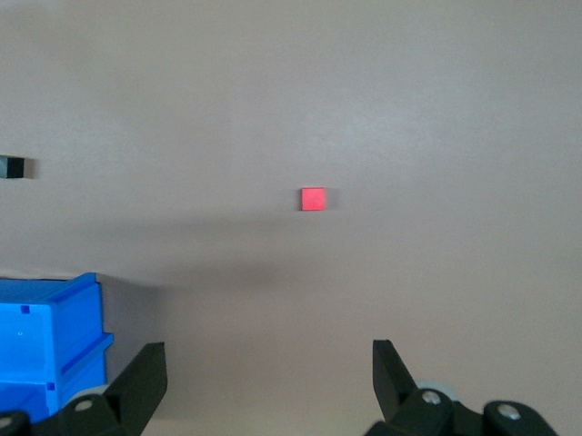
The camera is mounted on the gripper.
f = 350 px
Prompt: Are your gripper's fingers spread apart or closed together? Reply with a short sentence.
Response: My gripper's fingers are spread apart.

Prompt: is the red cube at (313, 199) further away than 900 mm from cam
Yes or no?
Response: No.

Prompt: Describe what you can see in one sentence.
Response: A small red cube sits on a plain grey surface, with a dark block at the left edge, a blue bin at the lower left and two black gripper fingers at the bottom.

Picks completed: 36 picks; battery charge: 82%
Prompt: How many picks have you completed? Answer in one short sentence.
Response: I have completed 36 picks.

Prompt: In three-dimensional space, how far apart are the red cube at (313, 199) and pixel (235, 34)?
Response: 291 mm.

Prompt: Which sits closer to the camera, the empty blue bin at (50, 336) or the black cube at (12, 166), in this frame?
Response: The empty blue bin.

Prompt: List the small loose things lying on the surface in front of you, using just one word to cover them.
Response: Cubes

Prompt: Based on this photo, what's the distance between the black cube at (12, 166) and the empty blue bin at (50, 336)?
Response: 297 mm.

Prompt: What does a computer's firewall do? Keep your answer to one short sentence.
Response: It filters network traffic to block unwanted connections.

